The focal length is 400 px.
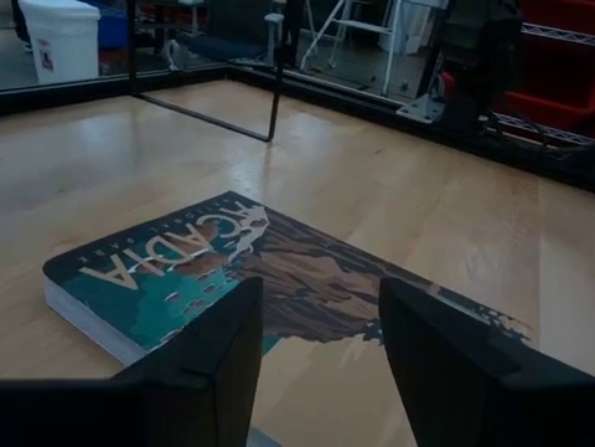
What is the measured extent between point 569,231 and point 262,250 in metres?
0.298

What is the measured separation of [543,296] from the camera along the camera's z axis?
0.274 metres

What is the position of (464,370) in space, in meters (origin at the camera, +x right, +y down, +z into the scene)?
(0.027, 0.024, 0.066)

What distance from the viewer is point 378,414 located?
0.164 meters

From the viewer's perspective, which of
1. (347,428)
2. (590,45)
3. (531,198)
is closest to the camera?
(347,428)

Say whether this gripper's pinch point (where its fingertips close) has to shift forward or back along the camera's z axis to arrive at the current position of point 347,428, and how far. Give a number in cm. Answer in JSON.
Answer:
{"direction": "forward", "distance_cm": 4.6}

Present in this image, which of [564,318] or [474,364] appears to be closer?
[474,364]

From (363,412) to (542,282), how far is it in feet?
0.649

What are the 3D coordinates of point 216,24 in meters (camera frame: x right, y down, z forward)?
(-0.625, -1.526, 3.056)

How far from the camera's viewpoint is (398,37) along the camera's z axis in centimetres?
436.4

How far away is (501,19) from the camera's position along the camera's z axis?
0.448 meters

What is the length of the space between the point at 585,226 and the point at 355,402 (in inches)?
13.50

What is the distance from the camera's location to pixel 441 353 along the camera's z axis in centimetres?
7.3

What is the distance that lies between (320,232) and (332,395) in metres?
0.133

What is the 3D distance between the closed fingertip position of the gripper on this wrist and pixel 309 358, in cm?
8.2

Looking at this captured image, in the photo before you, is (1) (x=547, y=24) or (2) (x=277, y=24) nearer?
(1) (x=547, y=24)

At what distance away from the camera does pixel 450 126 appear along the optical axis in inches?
20.68

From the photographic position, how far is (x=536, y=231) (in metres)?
0.359

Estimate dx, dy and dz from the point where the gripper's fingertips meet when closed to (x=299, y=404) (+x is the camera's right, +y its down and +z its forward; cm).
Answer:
(-0.6, 5.2, 5.0)

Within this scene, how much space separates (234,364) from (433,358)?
3.7cm

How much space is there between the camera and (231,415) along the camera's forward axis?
6.9 cm

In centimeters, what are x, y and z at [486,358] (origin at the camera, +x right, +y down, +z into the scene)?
(3.0, 2.2, 6.5)

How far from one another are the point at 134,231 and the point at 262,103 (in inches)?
14.81

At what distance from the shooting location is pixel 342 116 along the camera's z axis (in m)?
0.571

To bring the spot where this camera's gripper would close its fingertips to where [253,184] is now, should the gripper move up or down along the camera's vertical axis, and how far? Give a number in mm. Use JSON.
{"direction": "up", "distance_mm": 53}

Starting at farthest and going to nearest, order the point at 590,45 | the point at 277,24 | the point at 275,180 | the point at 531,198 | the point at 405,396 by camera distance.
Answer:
1. the point at 277,24
2. the point at 590,45
3. the point at 531,198
4. the point at 275,180
5. the point at 405,396

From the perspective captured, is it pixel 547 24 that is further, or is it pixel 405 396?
pixel 547 24
